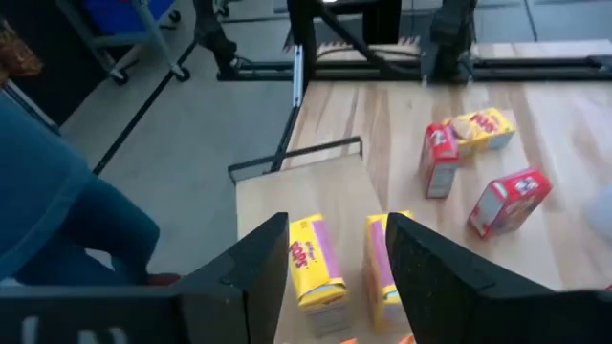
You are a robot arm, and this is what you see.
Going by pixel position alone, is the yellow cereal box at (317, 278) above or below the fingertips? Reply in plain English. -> In the 2D image, the yellow cereal box at (317, 278) is below the fingertips.
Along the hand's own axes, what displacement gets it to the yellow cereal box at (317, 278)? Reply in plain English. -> About 4 mm left, 103 mm down and 98 mm forward.
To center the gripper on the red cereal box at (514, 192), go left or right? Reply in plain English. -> That's right.
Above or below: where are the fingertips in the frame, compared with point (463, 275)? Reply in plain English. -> The fingertips appear above point (463, 275) in the frame.
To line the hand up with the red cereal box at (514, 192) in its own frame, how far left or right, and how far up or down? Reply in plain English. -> In the gripper's own frame, pointing the fingers straight at the red cereal box at (514, 192) calls for a shift of 275 mm right and 120 mm down.
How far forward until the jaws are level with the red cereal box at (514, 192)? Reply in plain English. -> About 296 mm along the axis.
